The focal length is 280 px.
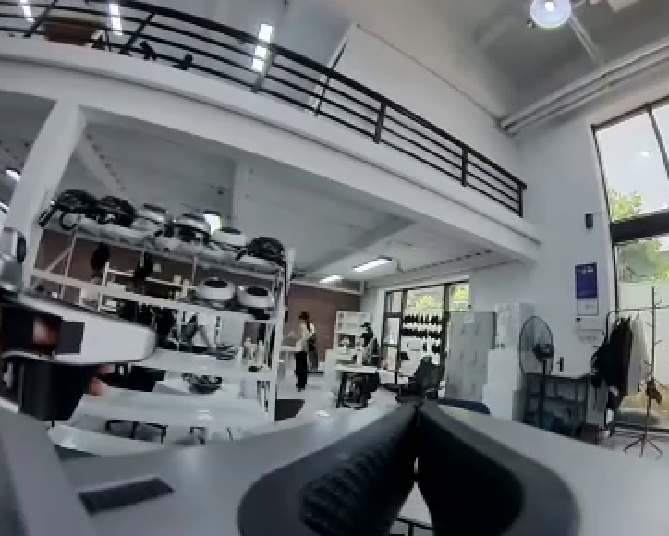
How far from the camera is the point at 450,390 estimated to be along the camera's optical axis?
4137mm

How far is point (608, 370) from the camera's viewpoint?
1.969 m

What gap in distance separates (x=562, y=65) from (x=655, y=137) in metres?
2.212

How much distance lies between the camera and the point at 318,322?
6476 mm

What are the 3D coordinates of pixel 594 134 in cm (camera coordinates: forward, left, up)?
(289.0, -388.8, 221.5)

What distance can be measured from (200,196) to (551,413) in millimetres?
5606

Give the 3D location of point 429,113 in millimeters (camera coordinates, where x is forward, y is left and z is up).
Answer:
(3504, -1230, 2207)

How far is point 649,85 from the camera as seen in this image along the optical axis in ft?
6.016

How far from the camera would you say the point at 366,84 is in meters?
3.215

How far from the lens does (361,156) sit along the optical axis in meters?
2.499

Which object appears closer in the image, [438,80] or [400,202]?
[400,202]

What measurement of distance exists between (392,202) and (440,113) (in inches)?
82.06

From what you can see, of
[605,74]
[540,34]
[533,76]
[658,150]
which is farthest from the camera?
[533,76]

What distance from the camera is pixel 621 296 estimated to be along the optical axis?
2.311 m

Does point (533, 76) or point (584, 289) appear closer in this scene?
point (584, 289)

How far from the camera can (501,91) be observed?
391.0 centimetres

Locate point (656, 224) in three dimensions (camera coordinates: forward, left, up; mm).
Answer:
(1932, -3830, 576)

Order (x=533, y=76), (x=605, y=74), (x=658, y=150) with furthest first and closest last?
1. (x=533, y=76)
2. (x=605, y=74)
3. (x=658, y=150)

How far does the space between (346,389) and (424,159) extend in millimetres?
4176

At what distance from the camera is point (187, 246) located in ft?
6.930

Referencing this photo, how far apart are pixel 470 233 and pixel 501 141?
2.449 metres

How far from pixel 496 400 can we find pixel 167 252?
4088 mm

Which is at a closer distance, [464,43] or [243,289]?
[243,289]
